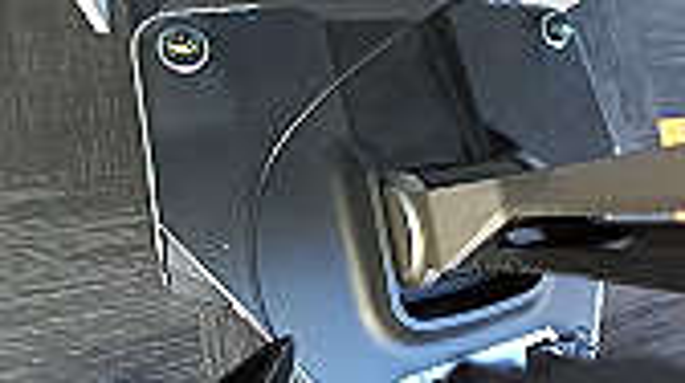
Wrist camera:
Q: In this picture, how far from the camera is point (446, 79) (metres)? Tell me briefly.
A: The depth of point (446, 79) is 0.540 m.
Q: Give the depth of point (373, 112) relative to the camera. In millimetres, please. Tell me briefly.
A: The depth of point (373, 112) is 495 mm.
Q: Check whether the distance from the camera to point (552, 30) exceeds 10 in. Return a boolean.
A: true
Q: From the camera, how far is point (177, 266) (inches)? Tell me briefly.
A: From the viewpoint of this photo, point (177, 266) is 15.0 in away.
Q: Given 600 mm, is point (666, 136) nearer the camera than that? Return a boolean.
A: false
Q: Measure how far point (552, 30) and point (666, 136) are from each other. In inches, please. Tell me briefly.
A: The distance from point (552, 30) to point (666, 136) is 30.5 in.
